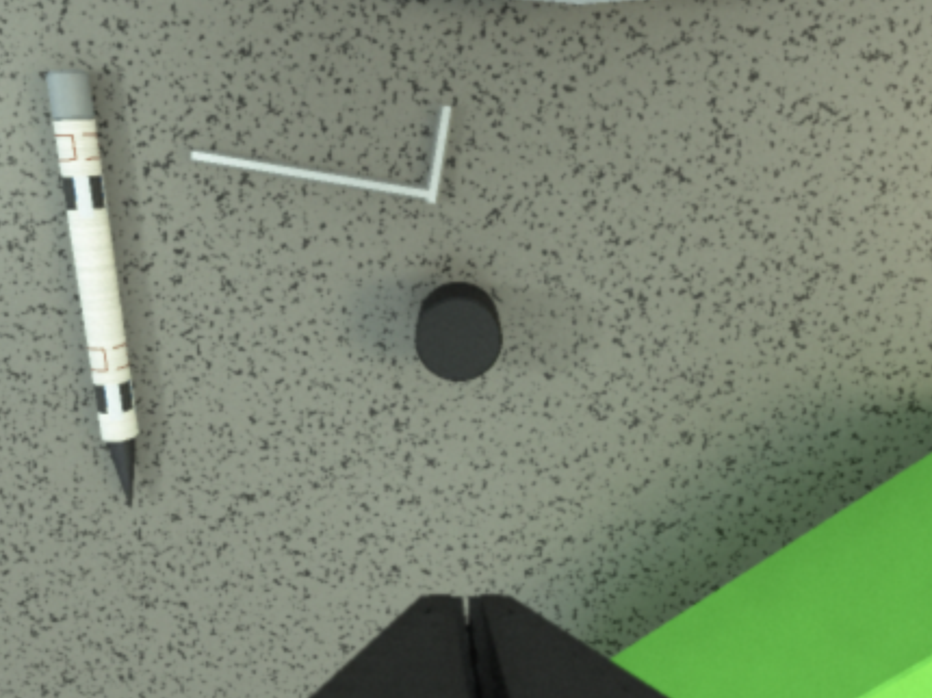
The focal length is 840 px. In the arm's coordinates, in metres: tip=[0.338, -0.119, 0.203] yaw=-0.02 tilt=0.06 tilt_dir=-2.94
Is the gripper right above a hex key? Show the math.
Hex key: at (345, 176)
Going straight down, the gripper lands at: (460, 367)
Gap right in the picture ≈ -0.032 m
Gap up in the picture ≈ 0.048 m
Picture right, in the arm's axes = (cos(yaw), sin(yaw)) = (cos(-0.02), sin(-0.02)) = (1.000, -0.020)
Picture up, in the arm's axes = (-sin(yaw), cos(yaw)) = (0.020, 1.000)
Move = gap right × picture right + gap up × picture up = -0.032 × (1.000, -0.020) + 0.048 × (0.020, 1.000) = (-0.031, 0.049) m
Goal = tip + move = (0.338, -0.119) + (-0.031, 0.049) = (0.307, -0.070) m
Length of the move = √((-0.031)² + 0.049²) = 0.058 m
Lined up (within 0.02 m)? 0.058 ≥ 0.02, so no
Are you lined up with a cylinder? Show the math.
Cylinder: at (458, 332)
Going straight down, the gripper lands at: (460, 367)
Gap right in the picture ≈ -0.001 m
Gap up in the picture ≈ 0.009 m
Picture right, in the arm's axes = (cos(yaw), sin(yaw)) = (cos(-0.02), sin(-0.02)) = (1.000, -0.020)
Picture up, in the arm's axes = (-sin(yaw), cos(yaw)) = (0.020, 1.000)
Move = gap right × picture right + gap up × picture up = -0.001 × (1.000, -0.020) + 0.009 × (0.020, 1.000) = (-0.001, 0.009) m
Goal = tip + move = (0.338, -0.119) + (-0.001, 0.009) = (0.337, -0.110) m
Length of the move = √((-0.001)² + 0.009²) = 0.009 m
Lined up (within 0.02 m)? 0.009 < 0.02, so yes
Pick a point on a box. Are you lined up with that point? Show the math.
Box: at (915, 614)
Going straight down, the gripper lands at: (460, 367)
Gap right in the picture ≈ 0.112 m
Gap up in the picture ≈ -0.053 m
Picture right, in the arm's axes = (cos(yaw), sin(yaw)) = (cos(-0.02), sin(-0.02)) = (1.000, -0.020)
Picture up, in the arm's axes = (-sin(yaw), cos(yaw)) = (0.020, 1.000)
Move = gap right × picture right + gap up × picture up = 0.112 × (1.000, -0.020) + (-0.053) × (0.020, 1.000) = (0.111, -0.055) m
Goal = tip + move = (0.338, -0.119) + (0.111, -0.055) = (0.449, -0.174) m
Length of the move = √(0.111² + (-0.055)²) = 0.124 m
Lined up (within 0.02 m)? 0.124 ≥ 0.02, so no
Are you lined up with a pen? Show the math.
Pen: at (96, 265)
Going straight down, the gripper lands at: (460, 367)
Gap right in the picture ≈ -0.102 m
Gap up in the picture ≈ 0.024 m
Picture right, in the arm's axes = (cos(yaw), sin(yaw)) = (cos(-0.02), sin(-0.02)) = (1.000, -0.020)
Picture up, in the arm's axes = (-sin(yaw), cos(yaw)) = (0.020, 1.000)
Move = gap right × picture right + gap up × picture up = -0.102 × (1.000, -0.020) + 0.024 × (0.020, 1.000) = (-0.102, 0.026) m
Goal = tip + move = (0.338, -0.119) + (-0.102, 0.026) = (0.236, -0.093) m
Length of the move = √((-0.102)² + 0.026²) = 0.105 m
Lined up (within 0.02 m)? 0.105 ≥ 0.02, so no
